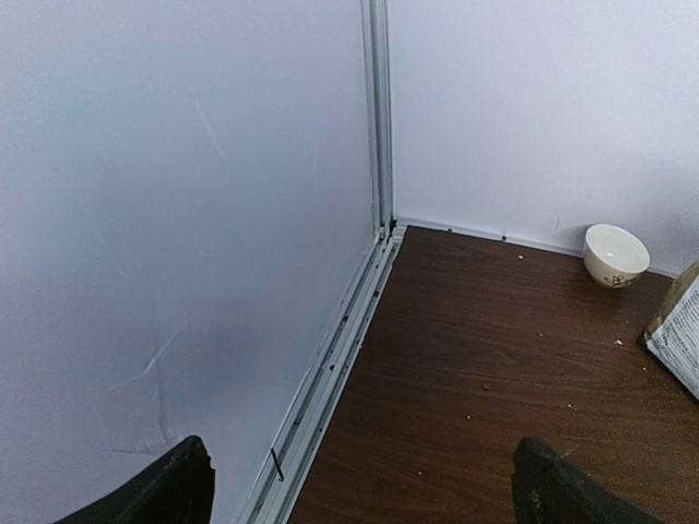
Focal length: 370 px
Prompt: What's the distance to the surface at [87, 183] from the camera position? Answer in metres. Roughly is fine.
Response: Approx. 0.15 metres.

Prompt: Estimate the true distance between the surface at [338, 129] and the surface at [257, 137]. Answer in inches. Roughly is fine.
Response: Approx. 7 inches.

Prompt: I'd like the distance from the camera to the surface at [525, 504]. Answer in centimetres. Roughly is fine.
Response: Approx. 8 centimetres.

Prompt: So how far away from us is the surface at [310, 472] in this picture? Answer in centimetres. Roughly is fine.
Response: Approx. 35 centimetres.

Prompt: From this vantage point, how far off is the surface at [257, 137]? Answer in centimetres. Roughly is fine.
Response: Approx. 28 centimetres.

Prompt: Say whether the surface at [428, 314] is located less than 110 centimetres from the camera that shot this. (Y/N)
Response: Y.

